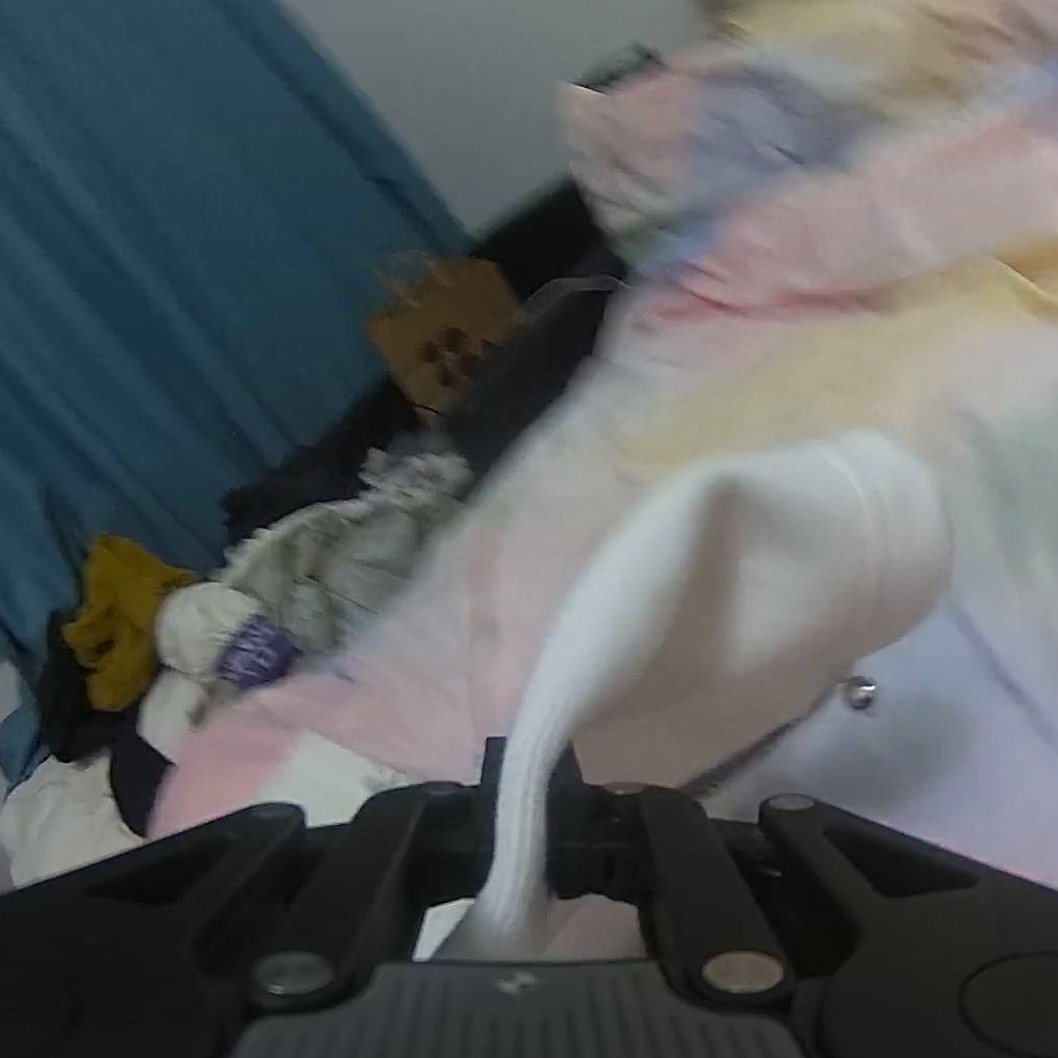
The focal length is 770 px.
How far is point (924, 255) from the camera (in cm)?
46.7
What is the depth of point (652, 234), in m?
0.879
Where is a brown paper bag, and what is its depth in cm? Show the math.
Location: (441, 321)
Opposite edges: (393, 380), (481, 260)
Apparent size = sqrt((481 - 393)**2 + (380 - 260)**2) = 149 px
True size ~ 29.7 cm
Distance = focal length * true size / apparent size = 770 * 29.7 / 149 = 153.5 cm
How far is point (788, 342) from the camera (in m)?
0.555
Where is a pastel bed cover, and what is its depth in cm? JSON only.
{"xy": [1010, 209], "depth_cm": 39.8}
